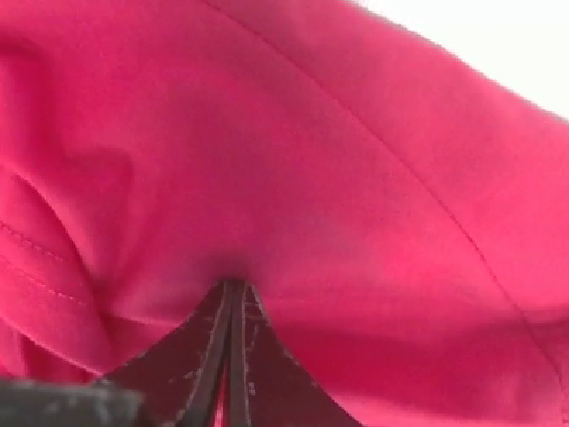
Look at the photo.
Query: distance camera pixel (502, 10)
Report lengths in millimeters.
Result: Around 130 mm
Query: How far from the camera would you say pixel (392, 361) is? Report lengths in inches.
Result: Around 6.5 in
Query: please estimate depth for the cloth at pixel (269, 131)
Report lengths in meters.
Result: Around 0.142 m
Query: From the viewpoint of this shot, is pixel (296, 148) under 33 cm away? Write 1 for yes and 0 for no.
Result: 1
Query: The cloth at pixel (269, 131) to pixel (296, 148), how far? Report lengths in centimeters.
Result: Around 0.8 cm
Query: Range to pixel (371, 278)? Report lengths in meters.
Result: Around 0.158 m
